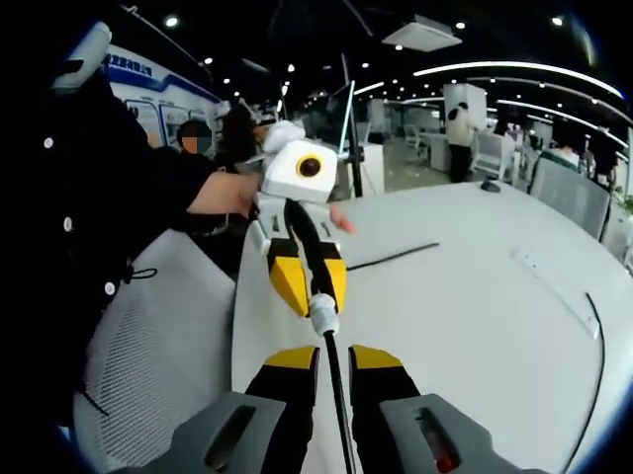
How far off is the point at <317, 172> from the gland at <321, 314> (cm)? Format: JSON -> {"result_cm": 13.6}
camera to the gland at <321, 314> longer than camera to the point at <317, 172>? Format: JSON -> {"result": false}
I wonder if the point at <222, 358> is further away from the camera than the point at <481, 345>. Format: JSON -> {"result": true}
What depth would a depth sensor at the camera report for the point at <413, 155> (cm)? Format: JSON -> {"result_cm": 400.0}
